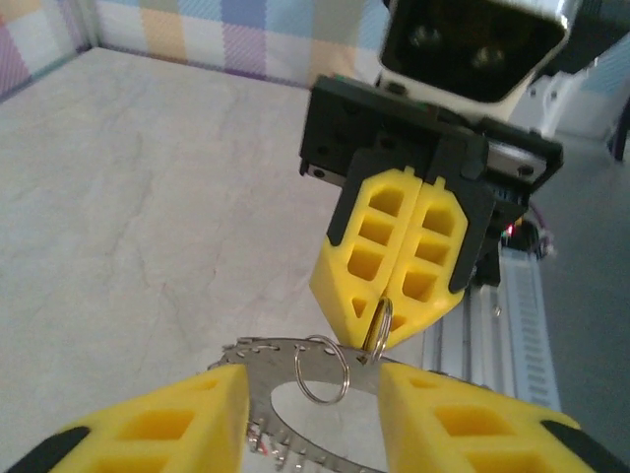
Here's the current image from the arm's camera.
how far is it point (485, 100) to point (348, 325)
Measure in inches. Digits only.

3.3

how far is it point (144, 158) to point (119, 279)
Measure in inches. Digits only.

8.5

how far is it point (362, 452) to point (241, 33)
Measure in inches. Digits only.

28.6

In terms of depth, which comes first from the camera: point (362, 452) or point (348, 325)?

point (348, 325)

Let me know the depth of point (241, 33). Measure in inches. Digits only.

29.0

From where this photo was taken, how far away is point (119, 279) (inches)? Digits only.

16.4

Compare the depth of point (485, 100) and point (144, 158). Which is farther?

point (144, 158)

